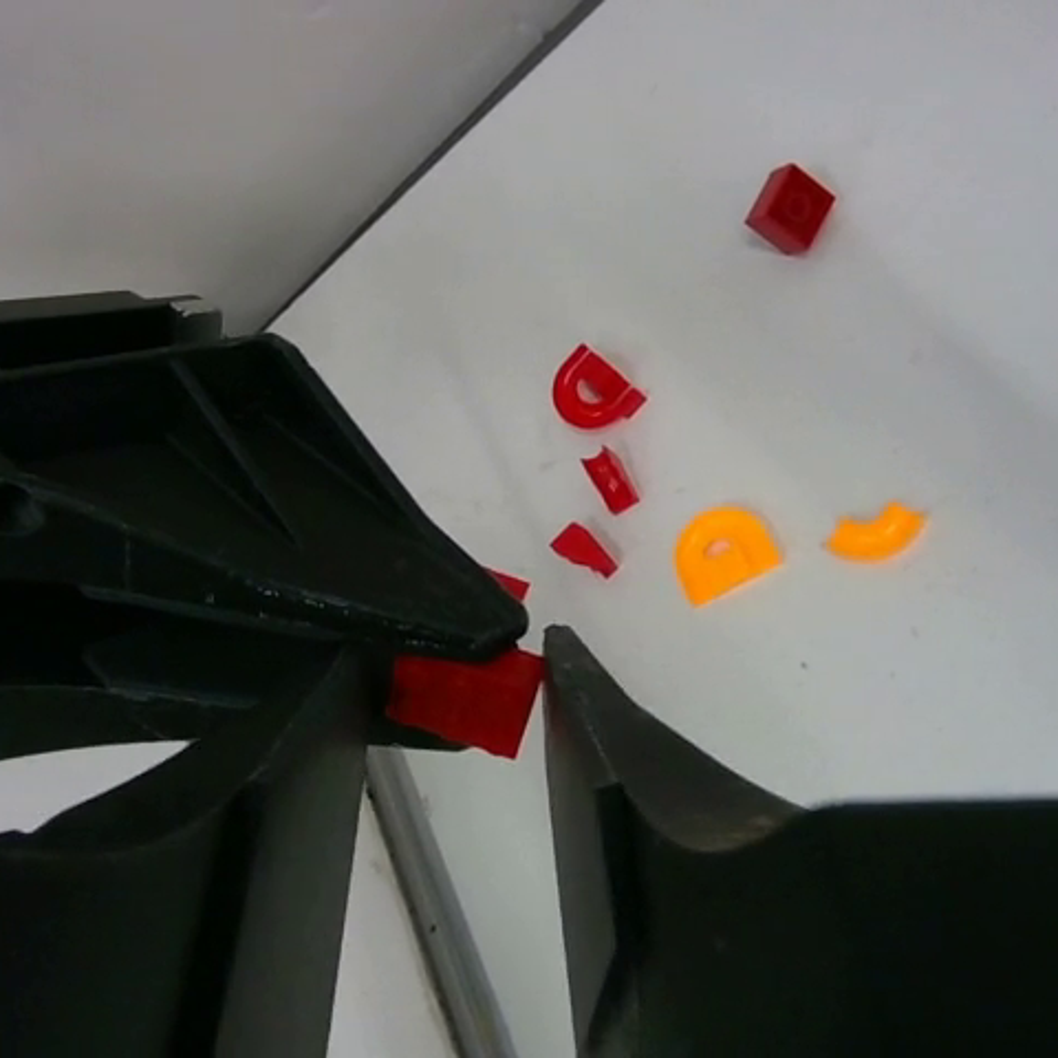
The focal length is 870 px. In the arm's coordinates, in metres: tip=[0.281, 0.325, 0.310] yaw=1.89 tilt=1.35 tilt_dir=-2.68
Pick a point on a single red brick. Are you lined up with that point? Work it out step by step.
Single red brick: at (466, 702)
Where the gripper would land if lowered vertically: (456, 647)
Error right in the image ≈ 0.003 m
Error up in the image ≈ -0.010 m
Image right, in the arm's axes = (cos(yaw), sin(yaw)) = (cos(1.89), sin(1.89)) = (-0.314, 0.949)
Image up, in the arm's axes = (-sin(yaw), cos(yaw)) = (-0.949, -0.314)
Move = error right × image right + error up × image up = 0.003 × (-0.314, 0.949) + (-0.010) × (-0.949, -0.314) = (0.009, 0.006) m
New position = tip + move = (0.281, 0.325) + (0.009, 0.006) = (0.290, 0.331) m
Length of the move = √(0.009² + 0.006²) = 0.011 m
Lined up (within 0.02 m)? 0.011 < 0.02, so yes
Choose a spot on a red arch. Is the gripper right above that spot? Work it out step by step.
Red arch: at (598, 391)
Where the gripper would land if lowered vertically: (456, 647)
Error right in the image ≈ -0.081 m, ignoring height (the point only appears right of the landing spot because of the viewpoint)
Error up in the image ≈ 0.231 m
Image right, in the arm's axes = (cos(yaw), sin(yaw)) = (cos(1.89), sin(1.89)) = (-0.314, 0.949)
Image up, in the arm's axes = (-sin(yaw), cos(yaw)) = (-0.949, -0.314)
Move = error right × image right + error up × image up = -0.081 × (-0.314, 0.949) + 0.231 × (-0.949, -0.314) = (-0.194, -0.149) m
New position = tip + move = (0.281, 0.325) + (-0.194, -0.149) = (0.087, 0.176) m
Length of the move = √((-0.194)² + (-0.149)²) = 0.245 m
Lined up (within 0.02 m)? 0.245 ≥ 0.02, so no
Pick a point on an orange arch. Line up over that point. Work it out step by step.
Orange arch: at (726, 552)
Where the gripper would land if lowered vertically: (456, 647)
Error right in the image ≈ -0.025 m, ignoring height (the point only appears right of the landing spot because of the viewpoint)
Error up in the image ≈ 0.125 m
Image right, in the arm's axes = (cos(yaw), sin(yaw)) = (cos(1.89), sin(1.89)) = (-0.314, 0.949)
Image up, in the arm's axes = (-sin(yaw), cos(yaw)) = (-0.949, -0.314)
Move = error right × image right + error up × image up = -0.025 × (-0.314, 0.949) + 0.125 × (-0.949, -0.314) = (-0.111, -0.063) m
New position = tip + move = (0.281, 0.325) + (-0.111, -0.063) = (0.170, 0.262) m
Length of the move = √((-0.111)² + (-0.063)²) = 0.128 m
Lined up already (within 0.02 m)? 0.128 ≥ 0.02, so no
